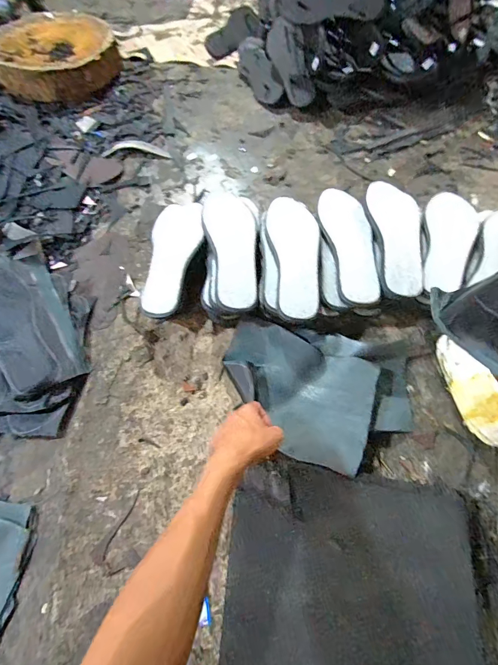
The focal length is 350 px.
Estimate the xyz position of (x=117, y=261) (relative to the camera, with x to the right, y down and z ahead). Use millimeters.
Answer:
(-279, -151, 735)

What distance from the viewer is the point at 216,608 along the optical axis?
18.67 inches

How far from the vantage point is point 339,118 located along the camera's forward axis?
37.15 inches

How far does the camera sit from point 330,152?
0.882 meters

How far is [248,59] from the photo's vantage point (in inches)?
39.85

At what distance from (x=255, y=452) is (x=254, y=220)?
423 millimetres

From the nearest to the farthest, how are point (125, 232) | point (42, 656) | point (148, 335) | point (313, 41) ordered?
point (42, 656), point (148, 335), point (125, 232), point (313, 41)

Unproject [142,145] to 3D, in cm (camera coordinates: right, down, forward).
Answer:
(-27.4, -48.0, 89.0)

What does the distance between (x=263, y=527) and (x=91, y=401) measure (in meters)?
0.355

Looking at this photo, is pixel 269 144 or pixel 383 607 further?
pixel 269 144

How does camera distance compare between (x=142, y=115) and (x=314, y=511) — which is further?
(x=142, y=115)

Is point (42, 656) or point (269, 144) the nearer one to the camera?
point (42, 656)

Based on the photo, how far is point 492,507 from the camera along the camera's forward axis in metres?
0.509

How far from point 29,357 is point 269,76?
93.2 cm

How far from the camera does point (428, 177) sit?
82.8 centimetres

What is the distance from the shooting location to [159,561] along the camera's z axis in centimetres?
30.7

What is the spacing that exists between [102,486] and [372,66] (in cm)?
111.7

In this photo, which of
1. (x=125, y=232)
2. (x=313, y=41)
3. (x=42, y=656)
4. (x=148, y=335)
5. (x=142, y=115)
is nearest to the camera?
(x=42, y=656)

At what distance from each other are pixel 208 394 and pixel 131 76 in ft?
3.368

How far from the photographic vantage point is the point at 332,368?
0.601 metres

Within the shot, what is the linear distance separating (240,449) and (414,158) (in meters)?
0.839

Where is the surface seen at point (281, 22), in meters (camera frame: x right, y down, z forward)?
(0.086, -0.819, 0.913)

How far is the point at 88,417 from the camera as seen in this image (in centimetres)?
59.7
